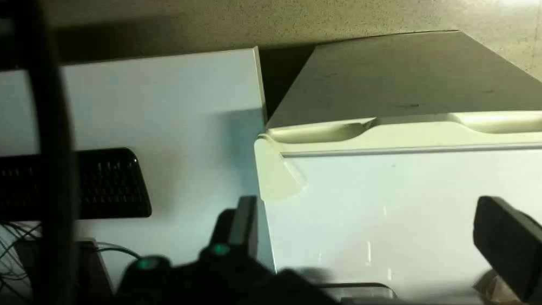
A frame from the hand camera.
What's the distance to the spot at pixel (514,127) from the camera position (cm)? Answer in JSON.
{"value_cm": 53.8}
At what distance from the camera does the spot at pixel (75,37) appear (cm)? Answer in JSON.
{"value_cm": 155.9}
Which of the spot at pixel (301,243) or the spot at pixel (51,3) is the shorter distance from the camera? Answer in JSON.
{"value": "spot at pixel (301,243)"}
